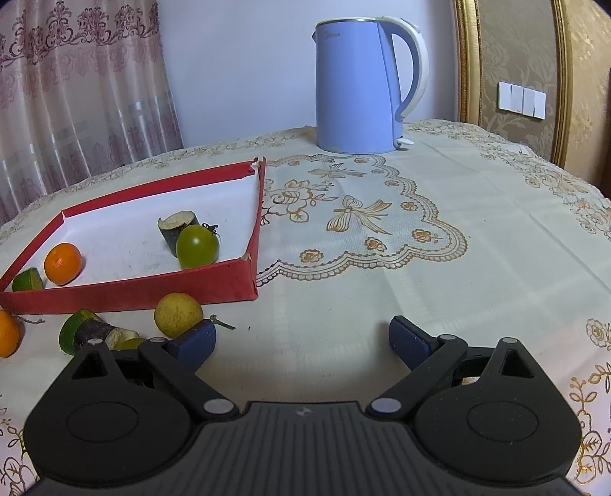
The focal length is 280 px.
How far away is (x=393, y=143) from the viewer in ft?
1.400

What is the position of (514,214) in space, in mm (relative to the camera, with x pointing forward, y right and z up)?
(245, 230, 42)

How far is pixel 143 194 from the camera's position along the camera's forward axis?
0.320m

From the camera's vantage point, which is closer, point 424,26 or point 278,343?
point 278,343

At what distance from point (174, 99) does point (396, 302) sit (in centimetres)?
140.0

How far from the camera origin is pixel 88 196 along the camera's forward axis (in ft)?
1.490

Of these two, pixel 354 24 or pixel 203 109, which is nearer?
pixel 354 24

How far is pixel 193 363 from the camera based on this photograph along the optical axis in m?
0.103

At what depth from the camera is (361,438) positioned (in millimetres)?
46

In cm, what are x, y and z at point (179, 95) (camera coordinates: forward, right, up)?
(110.9, -58.3, 74.7)

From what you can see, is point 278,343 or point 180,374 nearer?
point 180,374

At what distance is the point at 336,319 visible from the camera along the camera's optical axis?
16.8 cm

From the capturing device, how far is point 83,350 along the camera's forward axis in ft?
0.227

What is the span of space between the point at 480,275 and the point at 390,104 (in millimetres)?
325

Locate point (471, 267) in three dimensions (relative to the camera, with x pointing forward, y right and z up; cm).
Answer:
(19.0, 12.9, -1.1)

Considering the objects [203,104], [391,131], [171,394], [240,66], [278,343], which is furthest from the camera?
[203,104]

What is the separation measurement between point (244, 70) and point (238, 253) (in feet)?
3.504

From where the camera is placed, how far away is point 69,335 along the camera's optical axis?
0.461ft

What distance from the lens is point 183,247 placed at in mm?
201

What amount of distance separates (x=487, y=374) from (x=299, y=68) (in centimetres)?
113.0

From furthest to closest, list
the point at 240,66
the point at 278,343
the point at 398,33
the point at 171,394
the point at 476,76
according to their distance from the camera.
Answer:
the point at 240,66 > the point at 476,76 > the point at 398,33 > the point at 278,343 > the point at 171,394

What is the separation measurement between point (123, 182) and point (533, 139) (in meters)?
1.123
